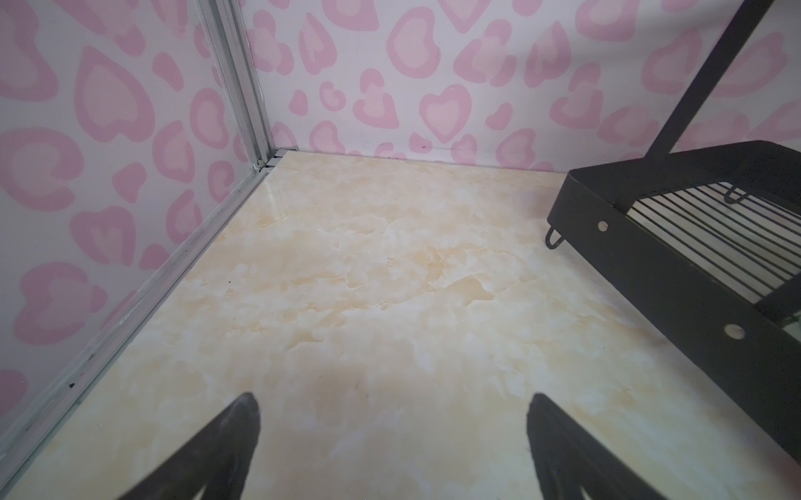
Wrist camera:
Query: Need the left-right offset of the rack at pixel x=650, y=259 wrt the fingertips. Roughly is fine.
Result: Right 18 centimeters.
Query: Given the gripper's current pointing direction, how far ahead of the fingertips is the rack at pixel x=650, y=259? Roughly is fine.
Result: About 11 centimeters.
